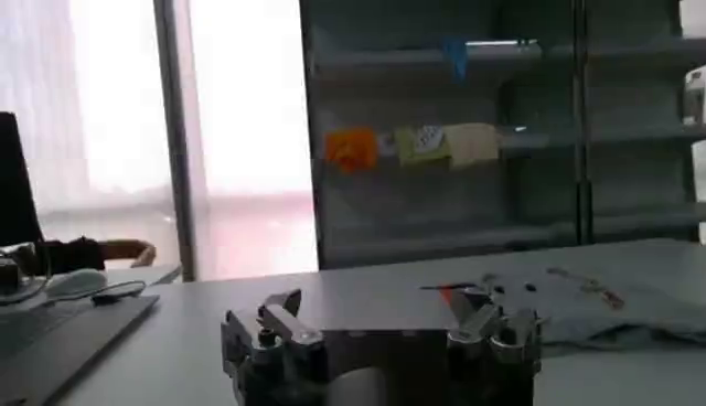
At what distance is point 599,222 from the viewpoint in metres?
1.48

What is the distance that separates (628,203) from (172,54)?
2416 millimetres

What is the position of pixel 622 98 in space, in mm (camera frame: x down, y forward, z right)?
(-529, 1755, 1307)

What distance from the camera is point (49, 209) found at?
1.84m

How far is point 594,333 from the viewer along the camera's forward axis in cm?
37.2

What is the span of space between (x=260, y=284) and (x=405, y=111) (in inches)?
48.85

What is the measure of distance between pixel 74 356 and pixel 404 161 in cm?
108.5

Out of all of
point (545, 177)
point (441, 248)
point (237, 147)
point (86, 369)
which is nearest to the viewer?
point (86, 369)

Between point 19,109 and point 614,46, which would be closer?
point 614,46

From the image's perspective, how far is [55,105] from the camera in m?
1.81

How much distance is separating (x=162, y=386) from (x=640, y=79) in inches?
88.12

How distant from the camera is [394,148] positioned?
4.414 feet

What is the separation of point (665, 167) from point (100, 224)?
2910mm

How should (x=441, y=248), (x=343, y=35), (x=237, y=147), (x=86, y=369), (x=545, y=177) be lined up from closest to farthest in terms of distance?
1. (x=86, y=369)
2. (x=441, y=248)
3. (x=545, y=177)
4. (x=343, y=35)
5. (x=237, y=147)

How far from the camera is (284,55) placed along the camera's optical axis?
1.82 m

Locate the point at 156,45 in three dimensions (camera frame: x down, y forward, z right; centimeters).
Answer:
(-81.7, 182.4, -100.1)

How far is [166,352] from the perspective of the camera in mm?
438

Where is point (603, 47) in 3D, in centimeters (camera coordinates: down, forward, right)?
(-62.0, 140.3, 97.2)

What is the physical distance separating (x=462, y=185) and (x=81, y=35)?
202.4cm

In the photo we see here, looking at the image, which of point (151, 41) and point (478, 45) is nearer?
point (478, 45)

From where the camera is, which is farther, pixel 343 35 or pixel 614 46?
pixel 343 35

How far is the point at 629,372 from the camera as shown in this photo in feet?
1.08

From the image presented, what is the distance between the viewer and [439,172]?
5.660 feet
